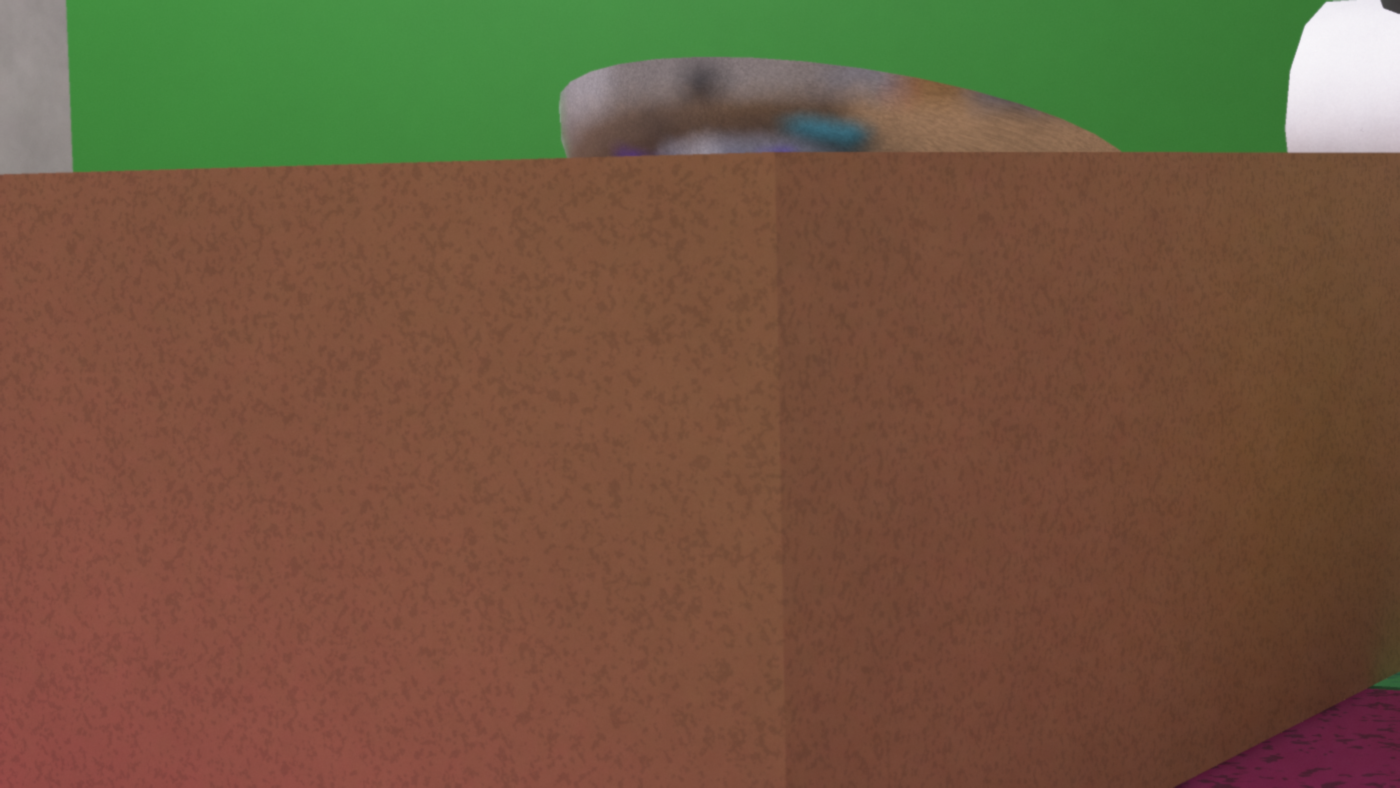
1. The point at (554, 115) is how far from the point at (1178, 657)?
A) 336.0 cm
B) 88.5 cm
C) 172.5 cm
B
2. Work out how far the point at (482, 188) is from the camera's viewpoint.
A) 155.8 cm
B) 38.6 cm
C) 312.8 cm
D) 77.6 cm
B
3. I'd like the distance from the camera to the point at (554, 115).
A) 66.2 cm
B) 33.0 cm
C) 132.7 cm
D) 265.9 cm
C
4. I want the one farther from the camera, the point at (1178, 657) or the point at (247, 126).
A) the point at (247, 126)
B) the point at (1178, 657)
A
